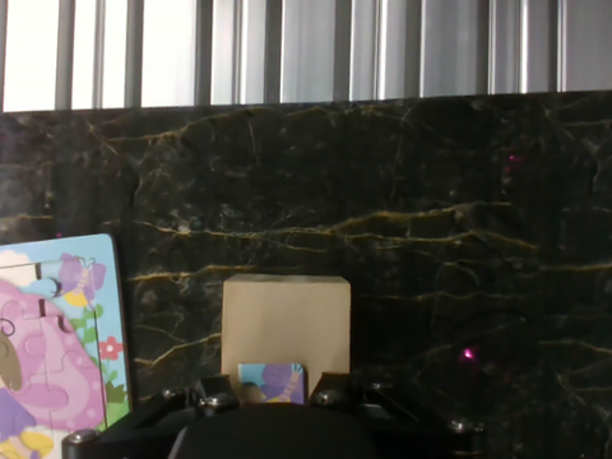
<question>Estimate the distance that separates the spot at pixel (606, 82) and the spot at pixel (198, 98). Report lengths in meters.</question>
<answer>0.227 m</answer>
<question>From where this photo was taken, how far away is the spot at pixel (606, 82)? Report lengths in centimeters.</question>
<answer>32.6 cm</answer>
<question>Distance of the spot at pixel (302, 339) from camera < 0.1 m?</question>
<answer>No</answer>
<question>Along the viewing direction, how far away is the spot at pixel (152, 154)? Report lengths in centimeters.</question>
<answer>32.2 cm</answer>
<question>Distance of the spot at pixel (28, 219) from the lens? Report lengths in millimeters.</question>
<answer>319 mm</answer>
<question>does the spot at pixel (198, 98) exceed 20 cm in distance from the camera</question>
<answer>Yes</answer>
